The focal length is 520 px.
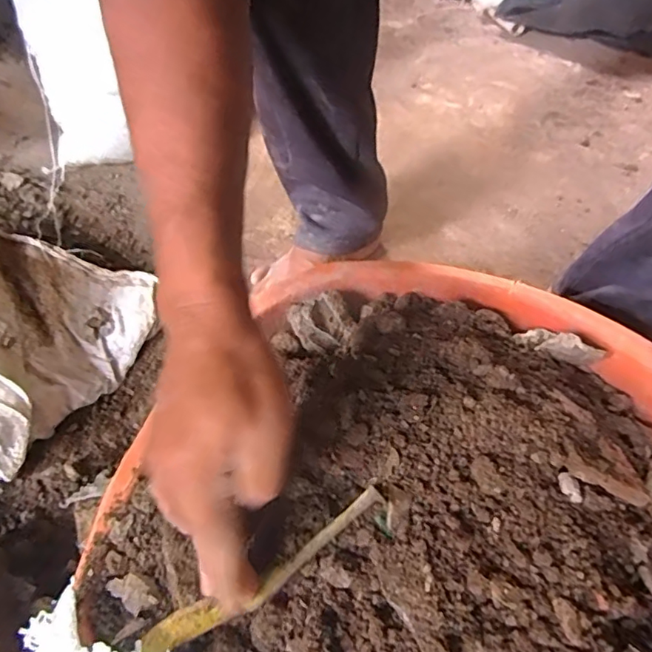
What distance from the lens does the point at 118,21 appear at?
288 millimetres

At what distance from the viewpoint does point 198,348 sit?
25.9 centimetres

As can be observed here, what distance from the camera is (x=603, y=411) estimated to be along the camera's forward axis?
39.6cm

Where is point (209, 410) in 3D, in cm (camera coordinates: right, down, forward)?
(-5.4, 3.9, 24.0)

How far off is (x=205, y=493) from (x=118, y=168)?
670 millimetres

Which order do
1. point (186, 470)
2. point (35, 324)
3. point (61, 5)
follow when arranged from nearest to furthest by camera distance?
point (186, 470) < point (35, 324) < point (61, 5)

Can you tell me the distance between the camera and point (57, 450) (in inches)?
19.18

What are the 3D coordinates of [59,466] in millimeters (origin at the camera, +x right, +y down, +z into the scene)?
(-250, 132, 474)

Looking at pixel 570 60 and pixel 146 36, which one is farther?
pixel 570 60

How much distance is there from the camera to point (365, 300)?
0.48 meters

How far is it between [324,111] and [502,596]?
41.5 centimetres

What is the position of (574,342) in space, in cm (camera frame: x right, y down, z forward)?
(18.5, 1.2, 40.7)

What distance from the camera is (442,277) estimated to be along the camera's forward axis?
0.48 m

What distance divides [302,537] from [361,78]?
0.41m

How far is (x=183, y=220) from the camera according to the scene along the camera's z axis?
273 mm

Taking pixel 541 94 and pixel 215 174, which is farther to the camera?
pixel 541 94

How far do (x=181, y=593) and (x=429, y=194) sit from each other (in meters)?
0.66

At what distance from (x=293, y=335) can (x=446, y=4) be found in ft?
3.50

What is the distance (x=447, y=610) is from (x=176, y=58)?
0.32m

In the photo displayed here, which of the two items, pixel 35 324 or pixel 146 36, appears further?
pixel 35 324

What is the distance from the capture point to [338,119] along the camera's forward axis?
0.51 metres

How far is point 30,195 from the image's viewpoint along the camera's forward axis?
0.69 m

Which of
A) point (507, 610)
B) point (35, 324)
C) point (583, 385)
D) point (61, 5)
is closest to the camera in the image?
point (507, 610)
